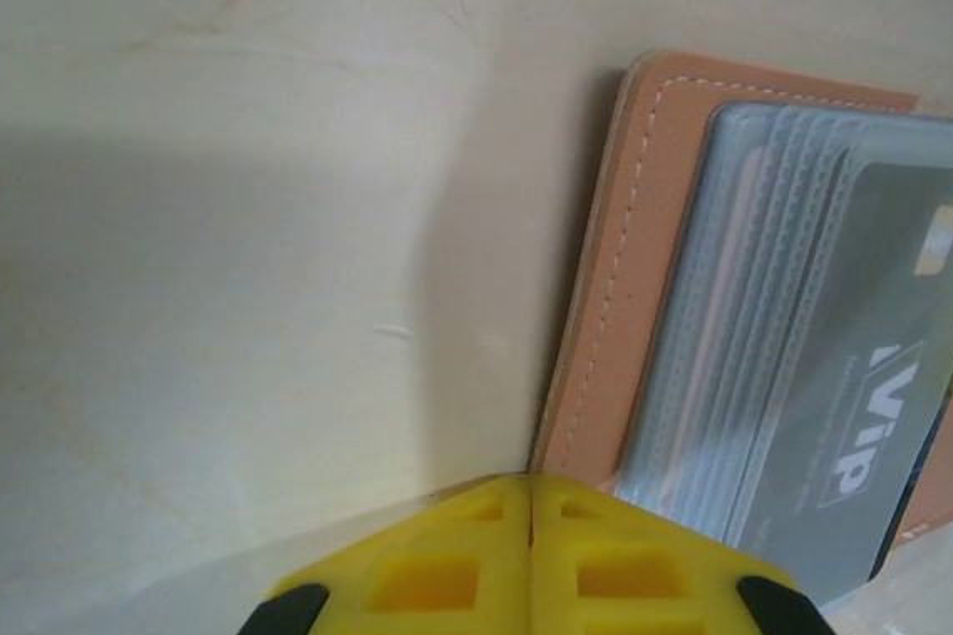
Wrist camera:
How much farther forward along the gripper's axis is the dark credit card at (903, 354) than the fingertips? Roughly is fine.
approx. 0.02 m
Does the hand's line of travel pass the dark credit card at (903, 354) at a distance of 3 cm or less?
no
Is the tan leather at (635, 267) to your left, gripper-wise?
no
